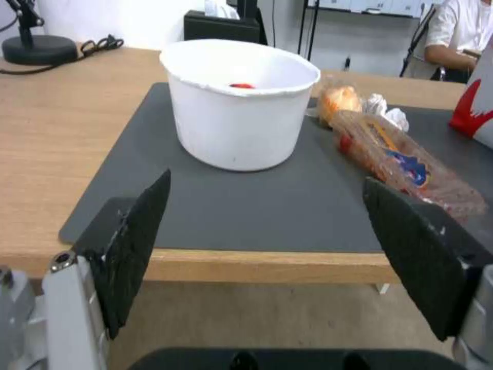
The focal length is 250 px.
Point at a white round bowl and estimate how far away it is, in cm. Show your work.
Location: (235, 129)
Opposite edges: (170, 90), (302, 120)
Size in the image = √((302 − 170)² + (120 − 90)²) = 135 px
Actual size ≈ 18.2 cm
Depth = focal length × actual size / size in the image = 250 × 18.2 / 135 = 33.7 cm
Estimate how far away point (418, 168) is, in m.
0.34
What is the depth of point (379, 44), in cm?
285.0
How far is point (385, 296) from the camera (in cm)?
124.6
